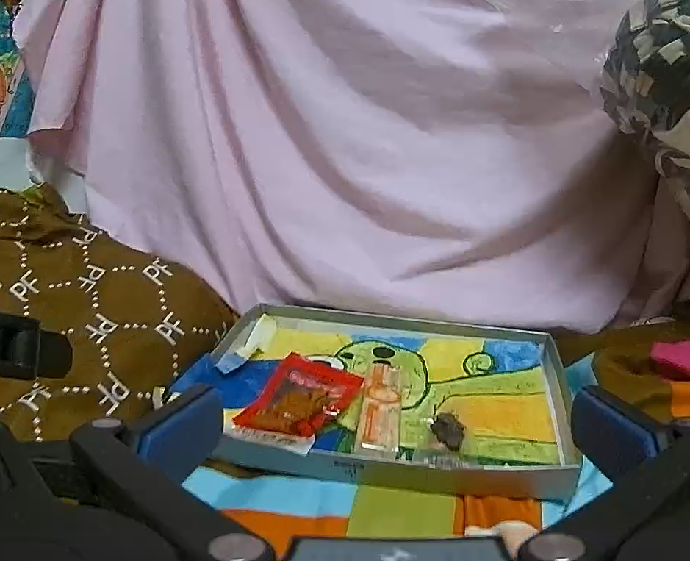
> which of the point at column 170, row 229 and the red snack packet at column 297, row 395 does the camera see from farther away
the point at column 170, row 229
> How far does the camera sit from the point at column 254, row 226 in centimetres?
66.6 cm
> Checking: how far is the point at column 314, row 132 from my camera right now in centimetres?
66.1 cm
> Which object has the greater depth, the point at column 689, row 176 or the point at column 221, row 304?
the point at column 221, row 304
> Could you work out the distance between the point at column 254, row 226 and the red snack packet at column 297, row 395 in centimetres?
25.5 cm
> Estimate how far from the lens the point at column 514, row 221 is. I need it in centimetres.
62.5 cm
